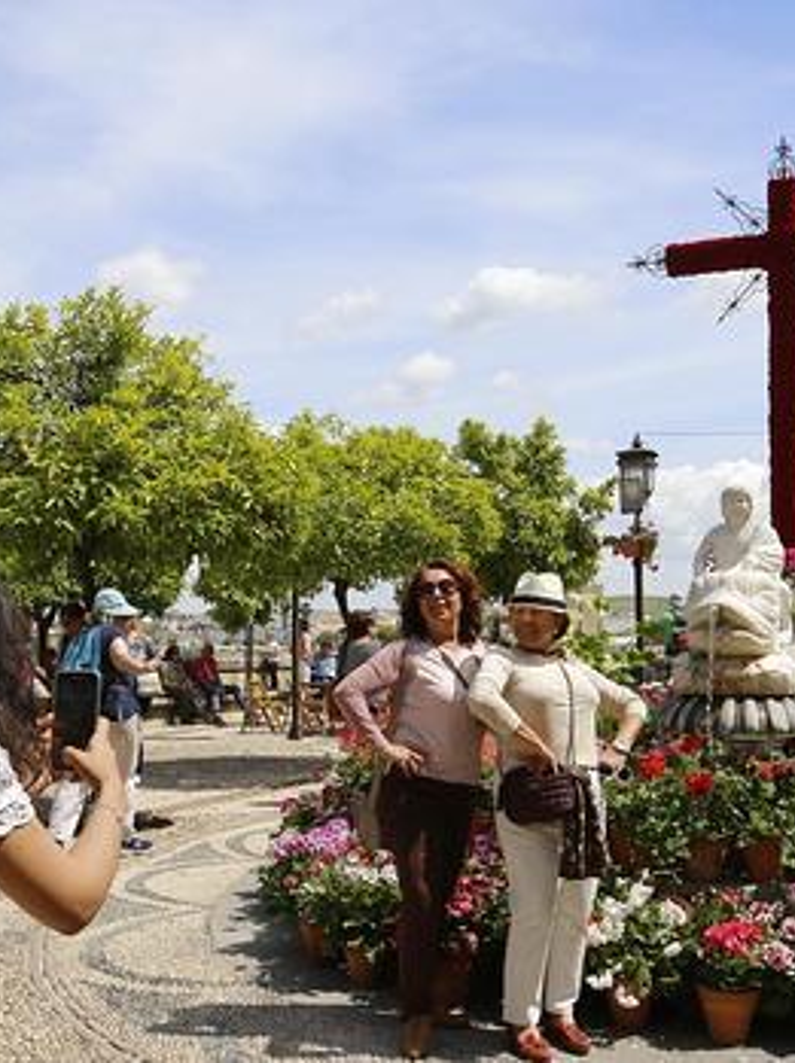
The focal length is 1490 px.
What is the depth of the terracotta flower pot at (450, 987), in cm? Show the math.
Opposite edges: (457, 953), (446, 1014)
Physical size ≈ 26.3 cm
Size in the image = √((457 − 446)² + (1014 − 953)²) = 62 px
Depth = focal length × physical size / size in the image = 1490 × 26.3 / 62 = 632.0 cm
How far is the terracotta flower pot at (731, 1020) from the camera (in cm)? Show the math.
Opposite edges: (697, 1000), (759, 1000)
Physical size ≈ 24.6 cm
Size in the image = 759 − 697 = 62 px
Depth = focal length × physical size / size in the image = 1490 × 24.6 / 62 = 591.2 cm
